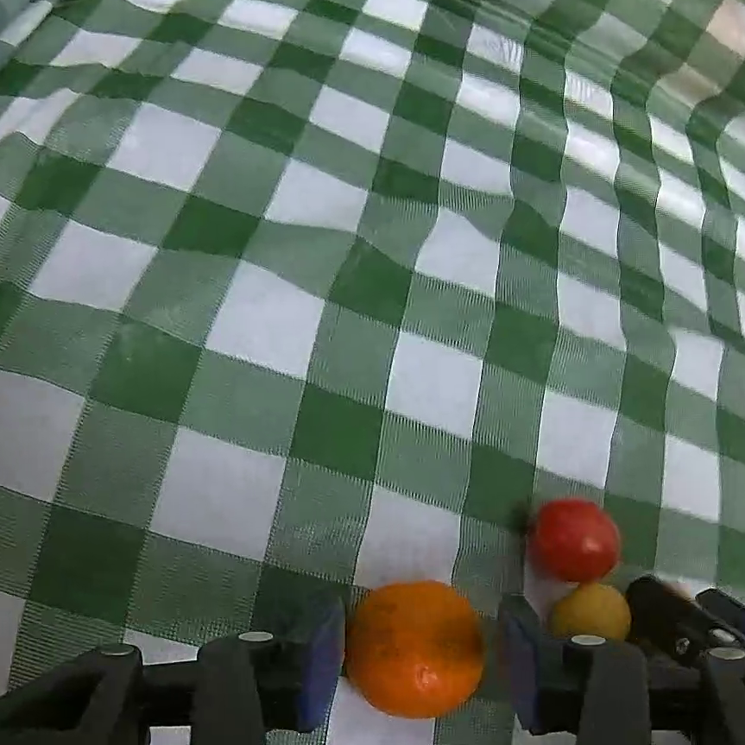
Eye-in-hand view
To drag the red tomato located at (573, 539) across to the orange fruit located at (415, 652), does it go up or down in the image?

down

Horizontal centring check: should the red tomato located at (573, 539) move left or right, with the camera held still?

left

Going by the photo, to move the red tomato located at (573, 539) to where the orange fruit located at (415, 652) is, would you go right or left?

left

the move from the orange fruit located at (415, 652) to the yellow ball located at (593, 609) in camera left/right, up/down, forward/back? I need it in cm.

5.8 right; 0.0 up; 4.1 forward

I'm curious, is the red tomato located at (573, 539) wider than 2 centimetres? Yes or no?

yes

